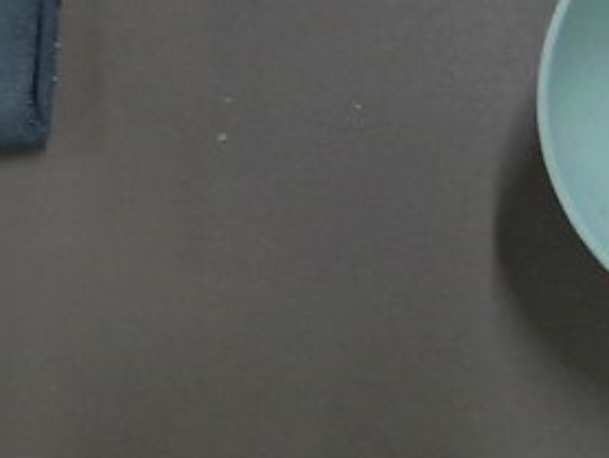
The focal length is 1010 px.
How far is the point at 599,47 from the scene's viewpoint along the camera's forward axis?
29.4 centimetres

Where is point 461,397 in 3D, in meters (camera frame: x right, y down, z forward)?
(0.050, 0.054, 0.323)

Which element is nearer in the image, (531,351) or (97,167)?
(531,351)

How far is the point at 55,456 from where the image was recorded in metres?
0.338

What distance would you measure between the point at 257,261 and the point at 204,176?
0.112ft

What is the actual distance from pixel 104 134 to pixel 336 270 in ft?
0.304

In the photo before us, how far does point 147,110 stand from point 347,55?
0.231 feet

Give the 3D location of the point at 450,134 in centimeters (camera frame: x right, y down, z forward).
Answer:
(4.8, -3.1, 33.1)

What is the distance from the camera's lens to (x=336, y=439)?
1.071ft

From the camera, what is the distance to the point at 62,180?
347 mm

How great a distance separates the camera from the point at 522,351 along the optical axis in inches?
12.66

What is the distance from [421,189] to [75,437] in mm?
141

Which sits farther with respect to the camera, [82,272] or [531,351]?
[82,272]

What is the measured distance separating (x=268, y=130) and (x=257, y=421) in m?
0.096

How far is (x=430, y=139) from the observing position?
33.2 centimetres

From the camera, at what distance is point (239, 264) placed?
33.6 cm

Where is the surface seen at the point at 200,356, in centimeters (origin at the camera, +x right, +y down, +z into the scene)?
(-3.4, 4.2, 33.5)

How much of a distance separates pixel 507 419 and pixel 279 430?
0.073m

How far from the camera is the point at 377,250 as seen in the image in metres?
0.331

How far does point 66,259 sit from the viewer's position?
344 mm
